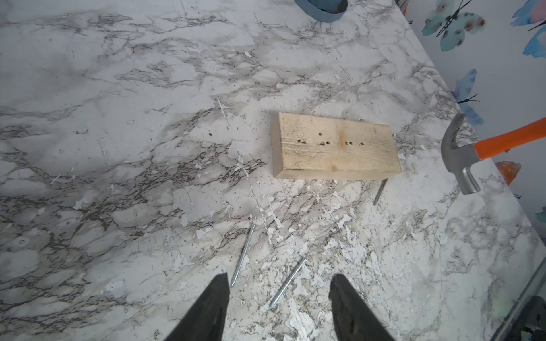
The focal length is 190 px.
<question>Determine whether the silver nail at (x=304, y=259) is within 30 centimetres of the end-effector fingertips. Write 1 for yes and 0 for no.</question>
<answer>1</answer>
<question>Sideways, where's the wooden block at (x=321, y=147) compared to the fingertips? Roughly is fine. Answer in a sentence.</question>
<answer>The left/right gap between the gripper fingers and the wooden block at (x=321, y=147) measures 6 centimetres right.</answer>
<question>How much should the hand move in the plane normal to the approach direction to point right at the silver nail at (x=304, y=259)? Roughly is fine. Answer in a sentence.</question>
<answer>To line the gripper up with the silver nail at (x=304, y=259) in its own frame, it should move 4 centimetres right and 12 centimetres down.</answer>
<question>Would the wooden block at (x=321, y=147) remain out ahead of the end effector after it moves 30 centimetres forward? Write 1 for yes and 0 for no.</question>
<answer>0</answer>
